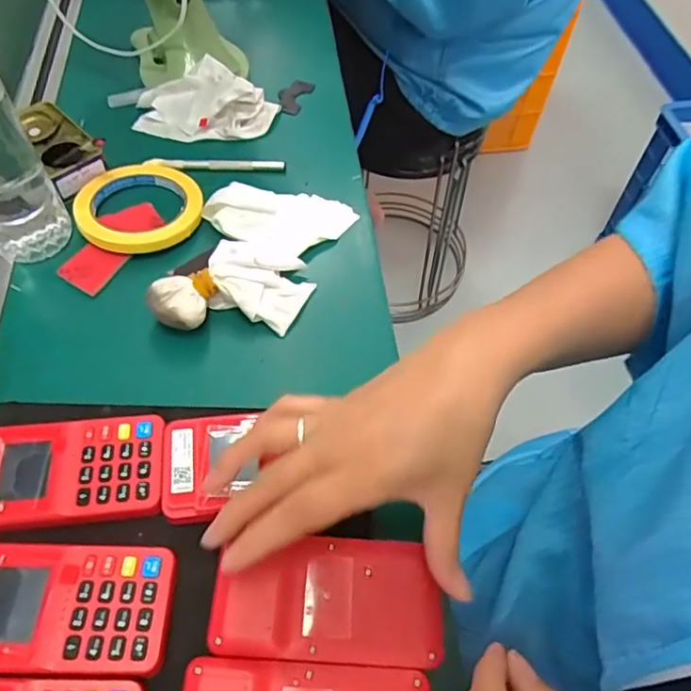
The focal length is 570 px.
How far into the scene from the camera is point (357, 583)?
12.32 inches

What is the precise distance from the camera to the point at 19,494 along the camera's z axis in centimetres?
32.5

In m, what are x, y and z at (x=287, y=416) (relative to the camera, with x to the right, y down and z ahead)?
(-0.032, 0.039, 0.308)

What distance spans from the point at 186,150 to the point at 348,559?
410 millimetres

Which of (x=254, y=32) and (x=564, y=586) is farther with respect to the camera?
(x=254, y=32)

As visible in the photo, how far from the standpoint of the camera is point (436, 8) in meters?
0.644

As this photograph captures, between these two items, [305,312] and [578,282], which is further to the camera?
[305,312]

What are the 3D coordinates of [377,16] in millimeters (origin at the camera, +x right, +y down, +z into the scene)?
(43, -453, 767)

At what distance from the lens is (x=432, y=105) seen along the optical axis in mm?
820

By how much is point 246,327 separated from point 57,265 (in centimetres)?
16.9

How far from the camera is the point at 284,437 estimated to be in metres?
0.299

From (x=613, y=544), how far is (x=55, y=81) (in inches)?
25.26

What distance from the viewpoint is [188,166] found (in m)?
0.511

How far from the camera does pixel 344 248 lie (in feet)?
1.568

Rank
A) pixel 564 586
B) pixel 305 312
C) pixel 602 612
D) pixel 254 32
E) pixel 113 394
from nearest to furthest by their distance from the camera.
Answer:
pixel 602 612
pixel 564 586
pixel 113 394
pixel 305 312
pixel 254 32

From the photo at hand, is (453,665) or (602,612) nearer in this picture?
(602,612)

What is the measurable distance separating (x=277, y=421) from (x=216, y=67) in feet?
1.350

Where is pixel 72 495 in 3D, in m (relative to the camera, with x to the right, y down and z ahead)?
(-0.158, 0.087, 0.326)

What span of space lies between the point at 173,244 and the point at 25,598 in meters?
0.270

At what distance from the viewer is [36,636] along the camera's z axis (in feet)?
0.942

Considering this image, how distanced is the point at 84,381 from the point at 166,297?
81 millimetres

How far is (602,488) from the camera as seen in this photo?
27.9cm

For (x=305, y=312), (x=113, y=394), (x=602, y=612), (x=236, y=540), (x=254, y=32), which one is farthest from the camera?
(x=254, y=32)
